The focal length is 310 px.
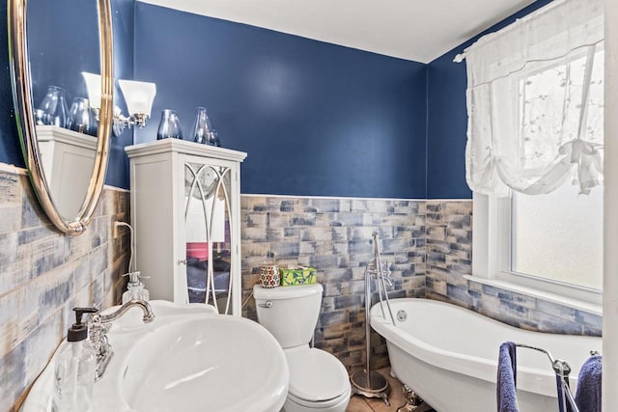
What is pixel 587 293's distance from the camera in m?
1.69

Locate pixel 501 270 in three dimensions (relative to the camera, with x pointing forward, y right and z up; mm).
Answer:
(2156, 1322, -444)

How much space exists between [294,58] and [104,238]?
1718 millimetres

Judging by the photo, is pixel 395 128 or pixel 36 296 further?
pixel 395 128

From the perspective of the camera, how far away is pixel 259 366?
3.08 ft

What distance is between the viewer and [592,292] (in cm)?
167

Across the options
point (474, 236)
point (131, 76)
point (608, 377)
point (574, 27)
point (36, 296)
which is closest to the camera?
point (608, 377)

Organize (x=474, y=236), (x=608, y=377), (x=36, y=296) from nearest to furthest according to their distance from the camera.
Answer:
(x=608, y=377) < (x=36, y=296) < (x=474, y=236)

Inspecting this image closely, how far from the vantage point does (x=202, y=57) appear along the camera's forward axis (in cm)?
204

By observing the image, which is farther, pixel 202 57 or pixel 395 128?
pixel 395 128

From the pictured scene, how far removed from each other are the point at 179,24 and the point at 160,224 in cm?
131

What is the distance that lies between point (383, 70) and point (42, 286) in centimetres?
253

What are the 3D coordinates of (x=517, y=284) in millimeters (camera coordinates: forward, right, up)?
(2055, 1361, -512)

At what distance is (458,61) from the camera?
214 cm

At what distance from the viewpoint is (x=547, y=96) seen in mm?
1715

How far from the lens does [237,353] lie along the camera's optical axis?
1056 mm

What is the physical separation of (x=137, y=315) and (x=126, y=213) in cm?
71

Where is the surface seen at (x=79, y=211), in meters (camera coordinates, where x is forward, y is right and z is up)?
(0.93, -0.68, -0.02)

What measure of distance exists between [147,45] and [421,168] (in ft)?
7.17

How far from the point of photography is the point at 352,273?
2.41m

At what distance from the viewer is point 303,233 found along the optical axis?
2.27m

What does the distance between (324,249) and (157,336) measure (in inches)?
56.7
